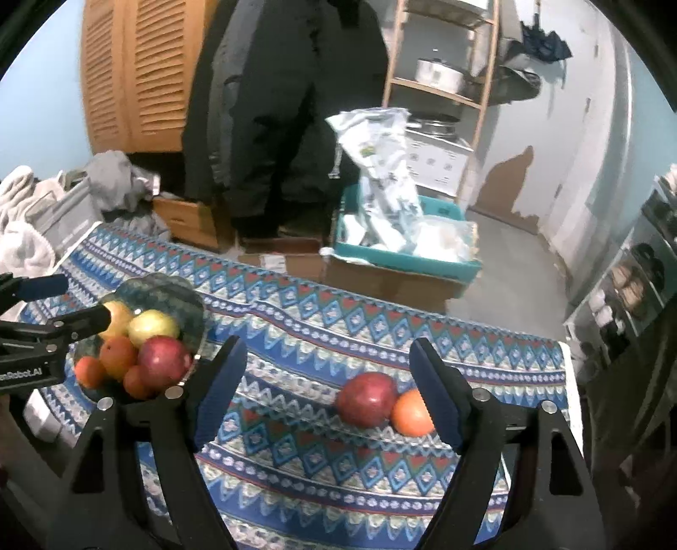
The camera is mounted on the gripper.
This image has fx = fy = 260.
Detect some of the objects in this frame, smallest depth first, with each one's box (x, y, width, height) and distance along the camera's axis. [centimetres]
- orange fruit: [123, 365, 31, 35], 23.7 cm
- orange fruit: [99, 336, 39, 46], 25.2 cm
- orange fruit: [390, 389, 45, 48], 25.5 cm
- yellow fruit: [128, 309, 52, 39], 28.5 cm
- dark glass bowl: [73, 274, 133, 130], 38.4 cm
- black coat: [225, 0, 162, 217], 44.3 cm
- white pot: [416, 59, 48, 35], 54.0 cm
- teal plastic bin: [333, 186, 149, 100], 54.4 cm
- silver plastic bag: [327, 108, 96, 145], 58.1 cm
- cardboard box: [238, 253, 227, 61], 60.3 cm
- cardboard box: [406, 130, 67, 67], 66.7 cm

